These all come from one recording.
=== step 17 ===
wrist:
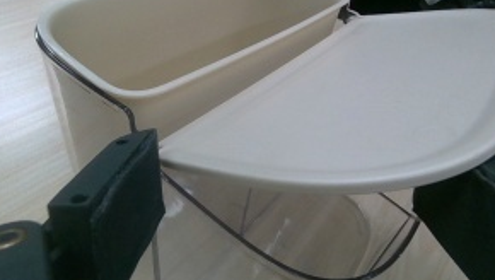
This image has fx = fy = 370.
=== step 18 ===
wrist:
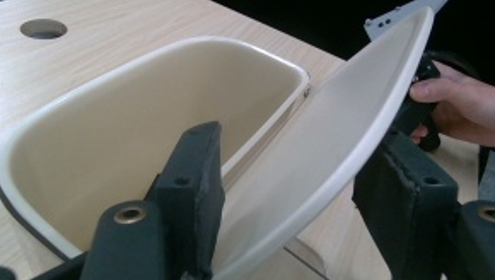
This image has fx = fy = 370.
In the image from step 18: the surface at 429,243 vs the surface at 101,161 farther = surface at 101,161
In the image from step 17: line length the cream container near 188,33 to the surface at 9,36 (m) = 0.280
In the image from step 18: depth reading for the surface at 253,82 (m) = 0.229
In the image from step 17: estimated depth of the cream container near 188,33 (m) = 0.208
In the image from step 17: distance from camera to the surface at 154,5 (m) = 0.186
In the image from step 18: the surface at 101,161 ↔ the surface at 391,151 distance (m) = 0.149
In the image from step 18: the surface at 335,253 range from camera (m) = 0.297
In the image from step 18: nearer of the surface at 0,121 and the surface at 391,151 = surface at 391,151
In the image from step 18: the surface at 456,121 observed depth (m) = 0.382
